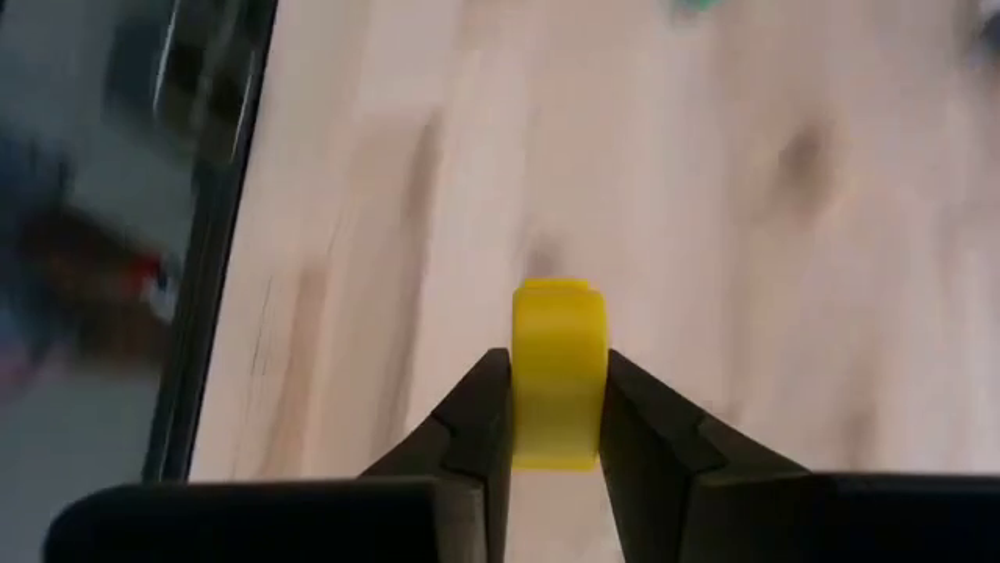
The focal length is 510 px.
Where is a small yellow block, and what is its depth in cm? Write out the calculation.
Location: (560, 318)
Endpoints: (559, 280), (559, 468)
Span in pixels = 468 - 280 = 188 px
Real span ≈ 3.7 cm
Depth = focal length · real span / span in pixels = 510 · 3.7 / 188 = 10.0 cm
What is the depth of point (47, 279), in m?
0.248
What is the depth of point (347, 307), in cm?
22.2
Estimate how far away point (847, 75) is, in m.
0.211
